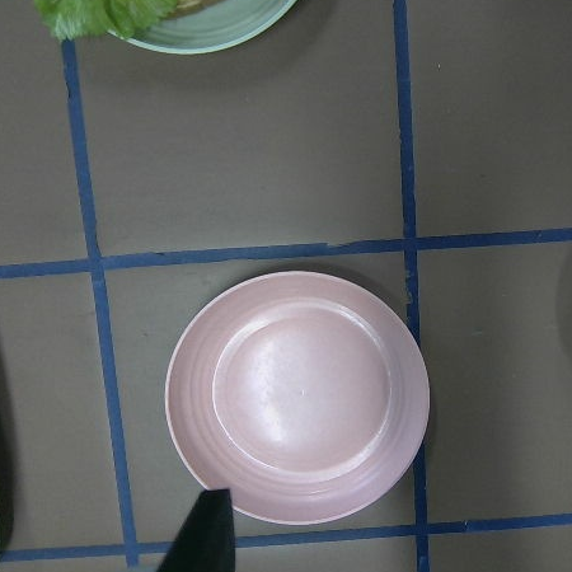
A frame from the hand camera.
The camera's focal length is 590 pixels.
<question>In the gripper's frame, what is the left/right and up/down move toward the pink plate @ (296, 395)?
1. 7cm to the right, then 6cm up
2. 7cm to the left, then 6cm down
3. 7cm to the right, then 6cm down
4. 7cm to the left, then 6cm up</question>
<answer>2</answer>
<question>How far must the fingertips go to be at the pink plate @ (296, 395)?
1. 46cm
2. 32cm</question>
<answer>2</answer>
